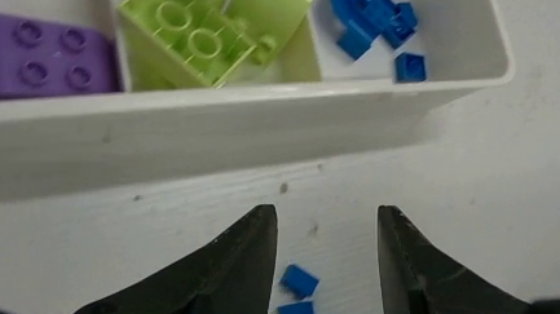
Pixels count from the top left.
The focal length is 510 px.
With pixel x growing to the right, is the x of the lime green brick located at (x=185, y=40) minus the x of the blue brick located at (x=296, y=279) negative or positive? -> Negative.
If the image were rotated 90 degrees clockwise, would the lime green brick located at (x=185, y=40) be below or above the blue brick located at (x=296, y=279)? -> Above.
Scanning the photo from top to bottom, which of the lime green brick located at (x=185, y=40) or the blue brick located at (x=296, y=279) would you reach first? -> The lime green brick.
